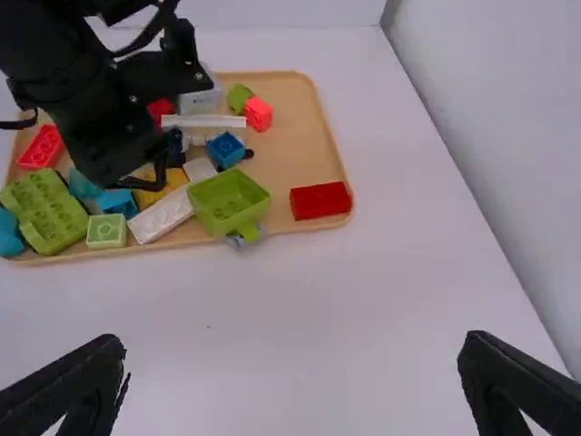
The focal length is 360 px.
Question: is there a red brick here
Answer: Yes

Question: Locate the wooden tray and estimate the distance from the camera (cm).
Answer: (319, 126), 49 centimeters

